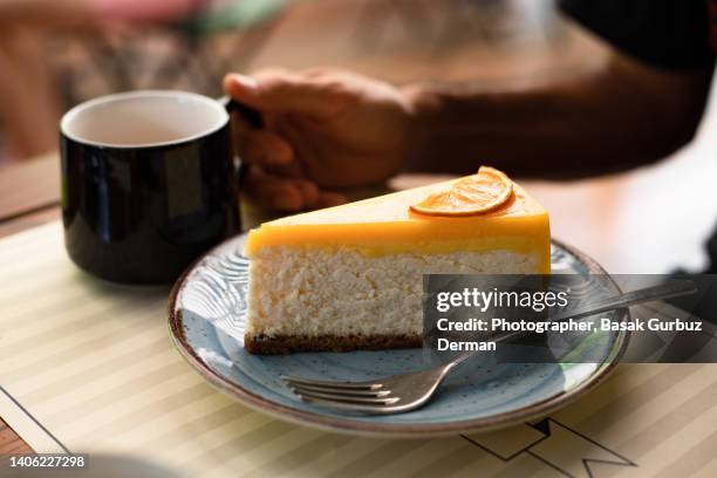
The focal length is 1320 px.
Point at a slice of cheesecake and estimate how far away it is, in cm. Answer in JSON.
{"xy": [377, 268], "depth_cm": 59.1}
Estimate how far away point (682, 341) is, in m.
0.595
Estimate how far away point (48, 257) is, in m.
0.667
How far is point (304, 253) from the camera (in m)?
0.585
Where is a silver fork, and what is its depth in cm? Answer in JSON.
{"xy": [432, 379], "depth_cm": 54.1}
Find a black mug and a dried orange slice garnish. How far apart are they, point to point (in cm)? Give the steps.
Black mug: pixel (147, 184), depth: about 61.6 cm
Dried orange slice garnish: pixel (470, 195), depth: about 59.3 cm
Difference across the image: about 14.9 cm
Depth difference = 61.6 - 59.3 = 2.3 cm
Total distance = sqrt(difference across the image^2 + depth difference^2) = sqrt(14.9^2 + 2.3^2) = 15.1 cm
